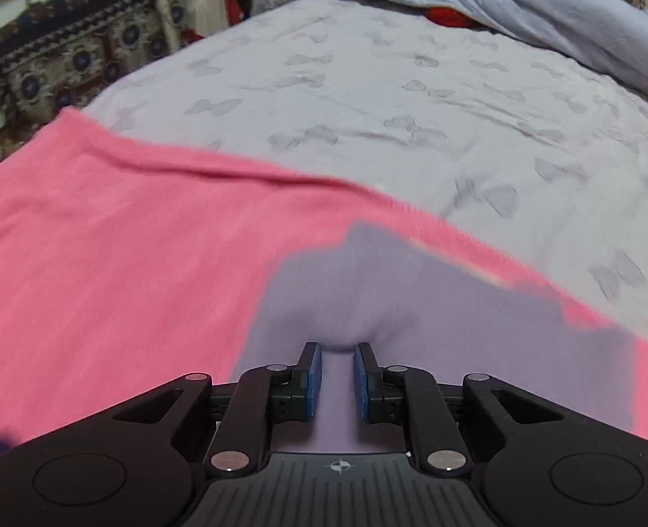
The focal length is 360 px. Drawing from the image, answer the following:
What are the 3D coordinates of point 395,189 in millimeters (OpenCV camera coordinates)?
(51, -53, 257)

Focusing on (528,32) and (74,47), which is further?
(74,47)

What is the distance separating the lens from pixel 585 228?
236mm

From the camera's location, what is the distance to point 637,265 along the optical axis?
0.698 ft

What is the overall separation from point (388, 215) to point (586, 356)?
0.498 ft

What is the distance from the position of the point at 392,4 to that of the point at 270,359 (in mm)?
689

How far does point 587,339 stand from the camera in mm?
175

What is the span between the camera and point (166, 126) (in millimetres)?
320

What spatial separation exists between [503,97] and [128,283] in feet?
1.323

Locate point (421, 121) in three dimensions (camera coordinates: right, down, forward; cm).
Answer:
(8.8, -13.0, 31.2)

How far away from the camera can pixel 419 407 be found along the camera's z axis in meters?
0.077

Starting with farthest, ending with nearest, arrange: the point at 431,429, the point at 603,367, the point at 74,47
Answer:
the point at 74,47 > the point at 603,367 > the point at 431,429

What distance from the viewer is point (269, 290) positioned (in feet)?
0.643

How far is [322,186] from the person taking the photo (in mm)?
252

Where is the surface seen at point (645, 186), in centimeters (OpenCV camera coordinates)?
(33.2, -8.1, 27.0)

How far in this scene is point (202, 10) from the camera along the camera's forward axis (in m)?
1.142

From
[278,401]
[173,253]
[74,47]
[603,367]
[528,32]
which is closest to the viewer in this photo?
[278,401]

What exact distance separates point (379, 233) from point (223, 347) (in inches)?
4.36

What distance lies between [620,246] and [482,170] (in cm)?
13.3

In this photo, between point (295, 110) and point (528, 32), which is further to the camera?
point (528, 32)

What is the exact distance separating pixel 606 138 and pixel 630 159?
0.039 metres

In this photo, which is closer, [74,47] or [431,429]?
[431,429]

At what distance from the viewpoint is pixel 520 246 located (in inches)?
8.88
